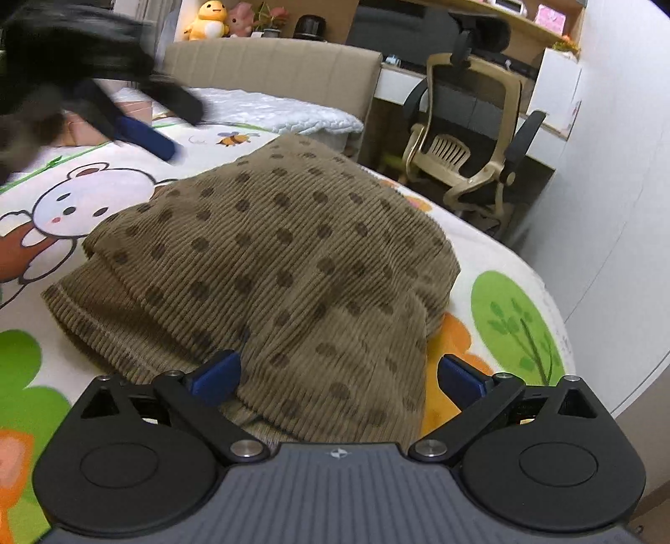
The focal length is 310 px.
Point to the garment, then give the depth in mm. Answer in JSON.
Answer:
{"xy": [268, 268], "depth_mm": 156}

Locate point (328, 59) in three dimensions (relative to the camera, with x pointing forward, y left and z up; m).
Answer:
(1.206, 0.063, 1.072)

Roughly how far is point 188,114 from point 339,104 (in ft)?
4.566

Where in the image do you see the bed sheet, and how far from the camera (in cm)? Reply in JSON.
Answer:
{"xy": [469, 251], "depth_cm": 33.9}

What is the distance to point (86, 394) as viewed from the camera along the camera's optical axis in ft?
0.207

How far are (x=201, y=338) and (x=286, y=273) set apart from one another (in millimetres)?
54

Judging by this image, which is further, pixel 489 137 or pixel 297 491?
pixel 489 137

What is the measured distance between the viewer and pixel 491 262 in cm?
33.8

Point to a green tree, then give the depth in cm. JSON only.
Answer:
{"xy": [517, 322], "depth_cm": 26.0}

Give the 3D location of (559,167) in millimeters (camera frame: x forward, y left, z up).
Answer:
(1102, -1000, 537)

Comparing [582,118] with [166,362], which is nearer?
[166,362]

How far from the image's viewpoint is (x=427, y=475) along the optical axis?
0.156 ft

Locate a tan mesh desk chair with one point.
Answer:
[465, 147]

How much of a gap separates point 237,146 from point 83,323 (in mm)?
423

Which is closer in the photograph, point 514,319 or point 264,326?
point 264,326

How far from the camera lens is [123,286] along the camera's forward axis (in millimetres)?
130

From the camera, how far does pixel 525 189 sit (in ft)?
4.292

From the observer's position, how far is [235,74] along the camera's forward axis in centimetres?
136.6

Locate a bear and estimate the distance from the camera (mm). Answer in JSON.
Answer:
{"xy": [80, 201], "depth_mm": 248}

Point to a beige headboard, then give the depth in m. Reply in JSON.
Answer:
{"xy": [272, 71], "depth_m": 1.306}

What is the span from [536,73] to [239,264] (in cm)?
187.6

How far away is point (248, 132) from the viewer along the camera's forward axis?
0.512m

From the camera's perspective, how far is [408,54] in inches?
53.40
